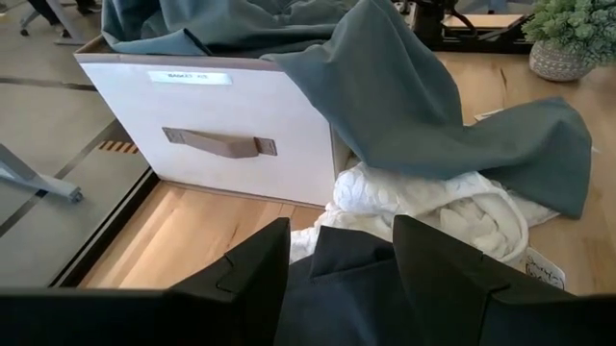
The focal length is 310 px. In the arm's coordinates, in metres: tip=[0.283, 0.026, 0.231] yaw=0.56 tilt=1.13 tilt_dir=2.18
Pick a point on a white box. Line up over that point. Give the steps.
White box: at (221, 125)
Going straight down, the gripper lands: below the image
Error right in the image ≈ -0.119 m
Error up in the image ≈ 0.214 m
Image right, in the arm's axes = (cos(yaw), sin(yaw)) = (cos(0.56), sin(0.56)) = (0.847, 0.531)
Image up, in the arm's axes = (-sin(yaw), cos(yaw)) = (-0.531, 0.847)
Move = error right × image right + error up × image up = -0.119 × (0.847, 0.531) + 0.214 × (-0.531, 0.847) = (-0.214, 0.118) m
New position = tip + move = (0.283, 0.026) + (-0.214, 0.118) = (0.069, 0.144) m
Distance to move = √((-0.214)² + 0.118²) = 0.244 m
Lined up before moving (within 0.02 m)? 0.244 ≥ 0.02, so no
